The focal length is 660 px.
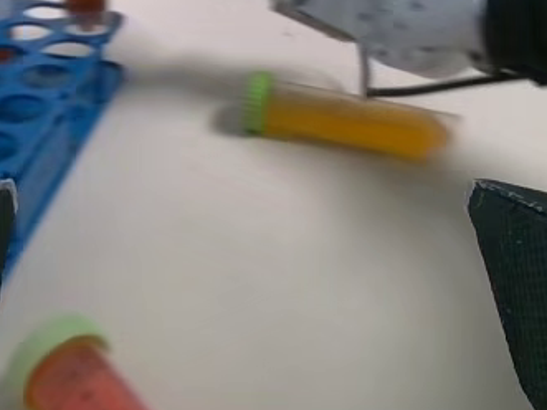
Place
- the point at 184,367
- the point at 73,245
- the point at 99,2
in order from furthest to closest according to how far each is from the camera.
the point at 99,2 > the point at 73,245 > the point at 184,367

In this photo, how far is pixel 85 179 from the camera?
0.321 m

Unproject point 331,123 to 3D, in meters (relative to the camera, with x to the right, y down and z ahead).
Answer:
(0.031, -0.045, 0.363)

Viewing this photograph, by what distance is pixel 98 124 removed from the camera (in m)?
0.361

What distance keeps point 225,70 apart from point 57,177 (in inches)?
6.56

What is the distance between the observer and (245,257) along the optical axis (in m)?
0.287

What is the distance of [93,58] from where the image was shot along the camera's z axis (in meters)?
0.329

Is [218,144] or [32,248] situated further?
[218,144]

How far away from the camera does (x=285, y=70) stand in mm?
440

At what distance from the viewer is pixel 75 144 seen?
331 millimetres

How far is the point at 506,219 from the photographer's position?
0.097 meters

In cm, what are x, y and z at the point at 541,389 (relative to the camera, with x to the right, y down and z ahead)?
(3.3, 2.3, 9.0)

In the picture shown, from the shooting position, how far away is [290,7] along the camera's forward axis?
13.90 inches

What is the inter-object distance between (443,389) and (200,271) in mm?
102

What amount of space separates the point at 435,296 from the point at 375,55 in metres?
0.131

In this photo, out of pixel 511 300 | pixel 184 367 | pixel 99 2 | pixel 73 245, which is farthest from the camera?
pixel 99 2

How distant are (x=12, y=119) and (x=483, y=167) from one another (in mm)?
247

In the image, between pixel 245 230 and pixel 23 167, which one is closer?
pixel 23 167

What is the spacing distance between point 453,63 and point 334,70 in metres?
0.131

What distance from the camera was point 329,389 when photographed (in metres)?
0.237

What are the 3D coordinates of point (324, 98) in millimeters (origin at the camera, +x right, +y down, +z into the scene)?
(28, -60, 367)

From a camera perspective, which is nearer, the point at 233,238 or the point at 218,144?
the point at 233,238

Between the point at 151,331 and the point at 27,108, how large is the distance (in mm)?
125
